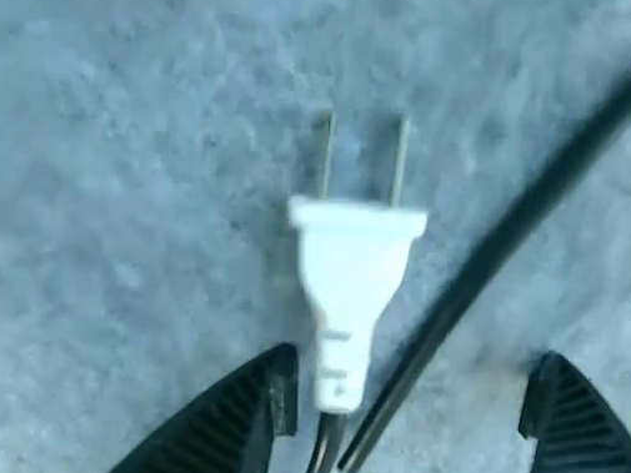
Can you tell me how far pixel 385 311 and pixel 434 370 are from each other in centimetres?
1.8

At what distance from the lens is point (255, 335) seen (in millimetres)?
118

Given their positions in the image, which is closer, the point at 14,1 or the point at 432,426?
the point at 14,1

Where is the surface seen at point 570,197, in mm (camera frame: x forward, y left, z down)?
(104, -48, -7)

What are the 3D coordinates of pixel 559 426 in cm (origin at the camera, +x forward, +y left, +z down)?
(9.3, -4.1, 3.2)

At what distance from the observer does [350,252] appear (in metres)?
0.102

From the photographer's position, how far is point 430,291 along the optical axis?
11.3 centimetres

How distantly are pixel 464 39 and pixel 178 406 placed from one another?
96 millimetres

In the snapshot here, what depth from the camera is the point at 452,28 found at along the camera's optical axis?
9.4 centimetres

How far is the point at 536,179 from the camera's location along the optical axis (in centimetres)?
10.3

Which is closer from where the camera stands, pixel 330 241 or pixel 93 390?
pixel 330 241

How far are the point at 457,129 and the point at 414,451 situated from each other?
0.075 metres

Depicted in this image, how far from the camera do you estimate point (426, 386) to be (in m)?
0.122

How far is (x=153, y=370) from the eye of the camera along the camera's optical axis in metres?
0.123

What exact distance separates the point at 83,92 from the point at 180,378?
6.1cm

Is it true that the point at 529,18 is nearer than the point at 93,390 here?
Yes

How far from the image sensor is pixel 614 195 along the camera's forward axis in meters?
0.103

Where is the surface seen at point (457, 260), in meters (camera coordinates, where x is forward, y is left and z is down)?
(0.110, -0.028, 0.005)

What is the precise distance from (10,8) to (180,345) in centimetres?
6.8

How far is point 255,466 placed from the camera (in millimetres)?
99
